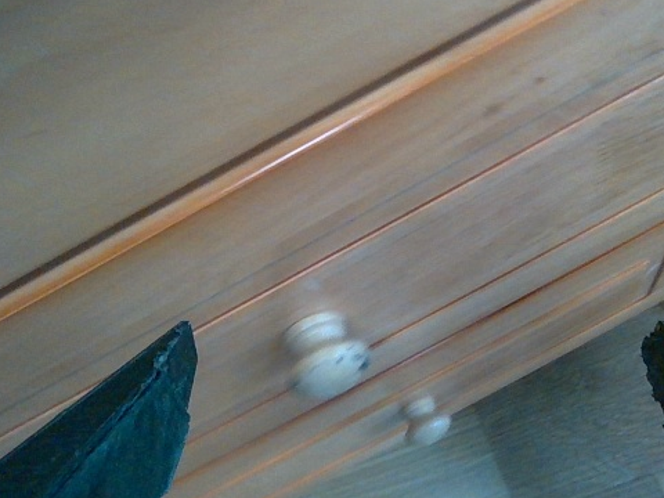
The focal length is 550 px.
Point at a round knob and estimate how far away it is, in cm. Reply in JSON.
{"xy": [331, 364], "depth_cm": 15.4}
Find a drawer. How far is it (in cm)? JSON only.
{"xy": [506, 343], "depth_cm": 26.2}
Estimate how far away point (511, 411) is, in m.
0.441
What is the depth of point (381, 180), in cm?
11.4
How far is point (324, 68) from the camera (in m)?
0.087
